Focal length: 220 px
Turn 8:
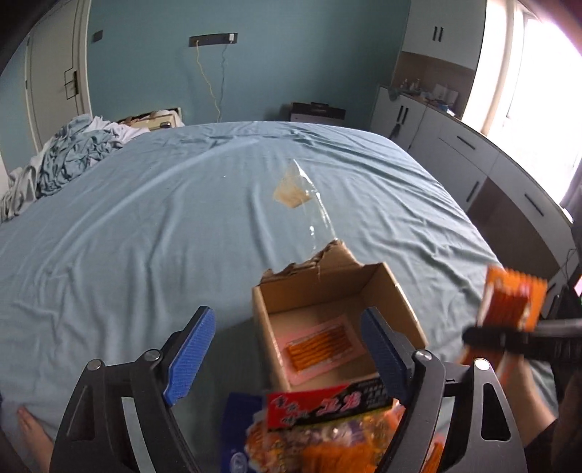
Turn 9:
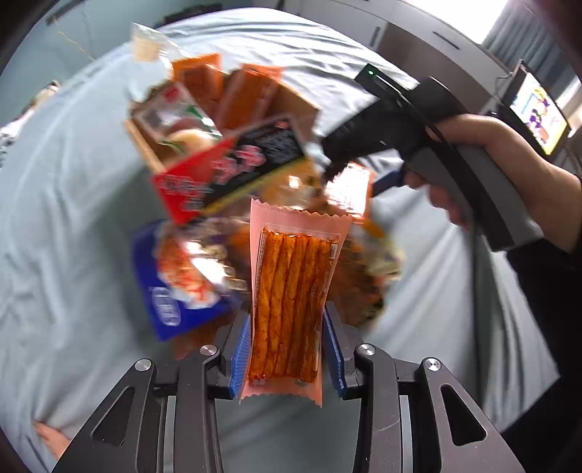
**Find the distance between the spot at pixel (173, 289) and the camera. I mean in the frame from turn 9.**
17.4 centimetres

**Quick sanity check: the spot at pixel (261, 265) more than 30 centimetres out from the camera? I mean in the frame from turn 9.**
No

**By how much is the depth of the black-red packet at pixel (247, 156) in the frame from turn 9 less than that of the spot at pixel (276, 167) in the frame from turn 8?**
36.8 centimetres

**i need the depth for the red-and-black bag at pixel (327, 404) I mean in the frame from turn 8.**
16.5 centimetres

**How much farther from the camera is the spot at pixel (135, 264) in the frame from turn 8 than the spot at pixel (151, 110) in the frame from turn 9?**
12.6 centimetres

